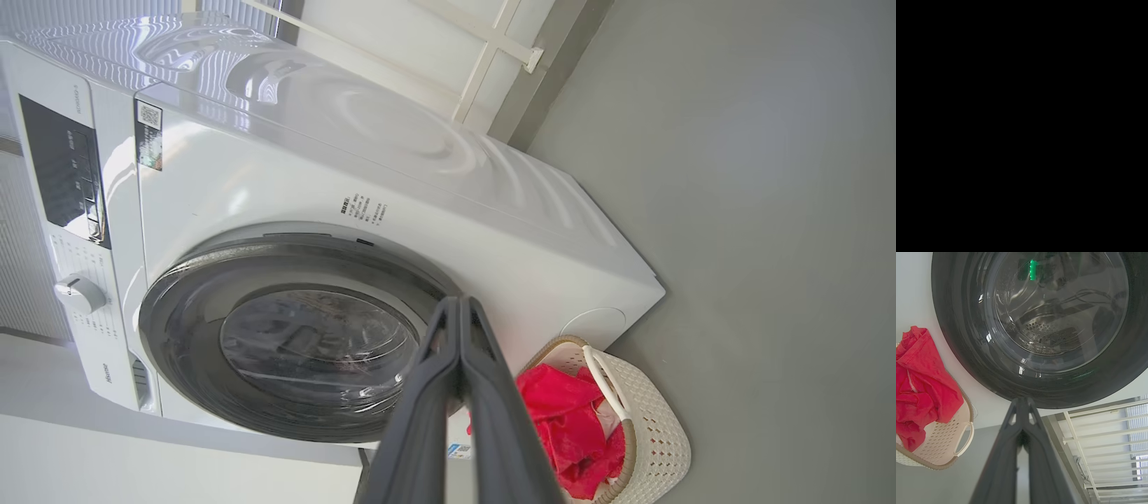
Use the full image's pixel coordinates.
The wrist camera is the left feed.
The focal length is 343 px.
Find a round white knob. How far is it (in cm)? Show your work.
Location: (78, 293)
Edges: (69, 275), (90, 313)
Size in pixels = sqrt((90 - 69)**2 + (313 - 275)**2) = 43 px
Physical size ~ 5.5 cm
Depth = focal length * physical size / size in pixels = 343 * 5.5 / 43 = 43.9 cm
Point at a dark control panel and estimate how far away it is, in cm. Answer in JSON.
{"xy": [67, 174], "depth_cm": 34.4}
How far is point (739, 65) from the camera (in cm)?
51.5
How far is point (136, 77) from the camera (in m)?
0.33
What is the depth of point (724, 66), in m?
0.54
